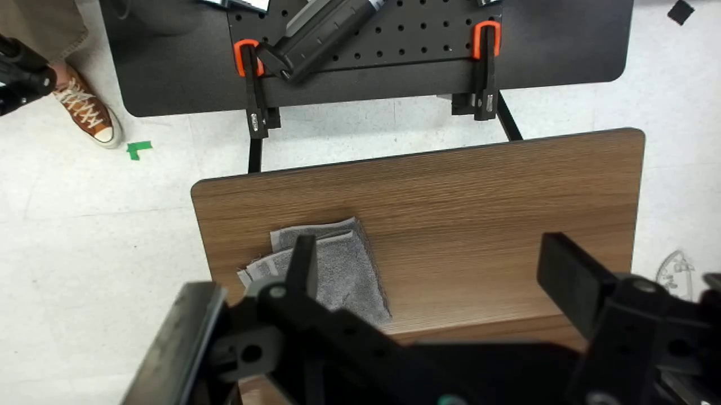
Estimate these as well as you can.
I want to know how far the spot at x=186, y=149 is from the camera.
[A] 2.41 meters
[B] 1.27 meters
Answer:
B
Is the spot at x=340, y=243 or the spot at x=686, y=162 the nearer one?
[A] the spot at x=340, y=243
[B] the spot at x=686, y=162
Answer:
A
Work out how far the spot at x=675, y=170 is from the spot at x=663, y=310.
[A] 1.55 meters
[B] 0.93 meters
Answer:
A
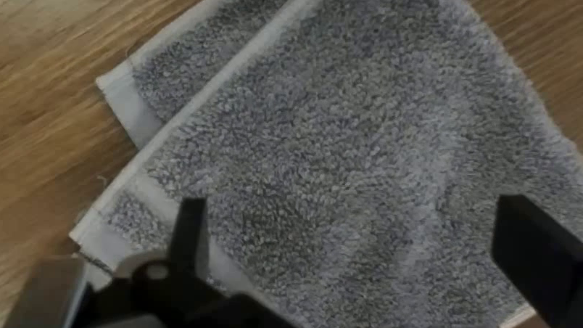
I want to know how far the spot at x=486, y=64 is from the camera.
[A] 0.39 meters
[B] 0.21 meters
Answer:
B
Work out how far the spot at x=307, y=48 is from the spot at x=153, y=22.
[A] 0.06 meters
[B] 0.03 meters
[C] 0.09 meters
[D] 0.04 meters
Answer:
A
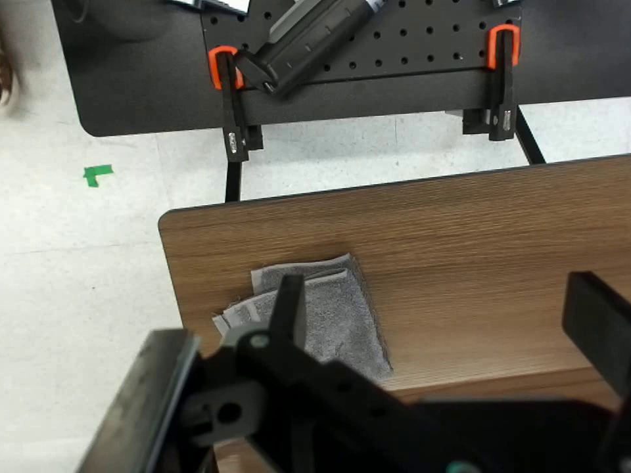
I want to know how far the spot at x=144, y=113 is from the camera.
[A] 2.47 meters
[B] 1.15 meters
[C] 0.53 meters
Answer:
C
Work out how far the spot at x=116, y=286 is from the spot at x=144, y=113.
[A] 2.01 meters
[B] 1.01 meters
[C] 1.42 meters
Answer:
B
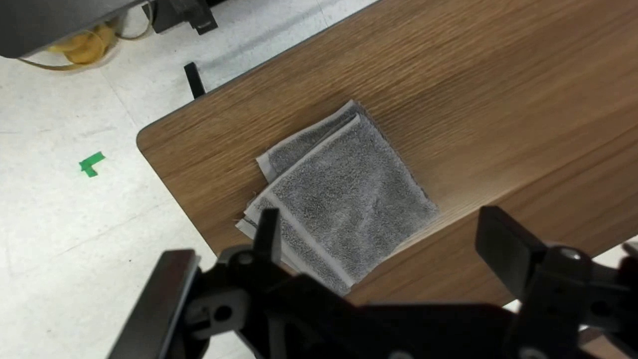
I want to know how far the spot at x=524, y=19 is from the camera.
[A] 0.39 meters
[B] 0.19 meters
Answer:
A
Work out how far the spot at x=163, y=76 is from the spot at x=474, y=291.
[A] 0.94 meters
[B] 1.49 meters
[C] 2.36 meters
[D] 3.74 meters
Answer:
A
